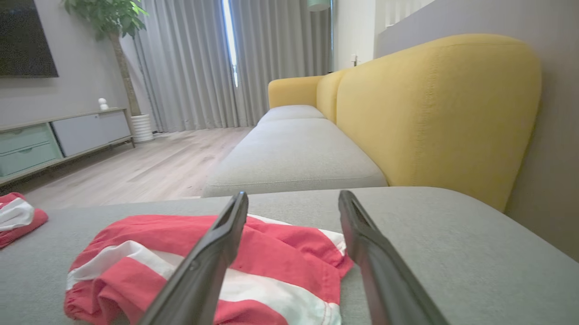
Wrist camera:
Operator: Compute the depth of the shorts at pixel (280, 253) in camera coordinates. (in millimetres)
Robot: 234mm.
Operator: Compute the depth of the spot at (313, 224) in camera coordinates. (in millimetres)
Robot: 341mm.
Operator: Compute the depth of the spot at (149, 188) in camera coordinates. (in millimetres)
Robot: 1546mm.
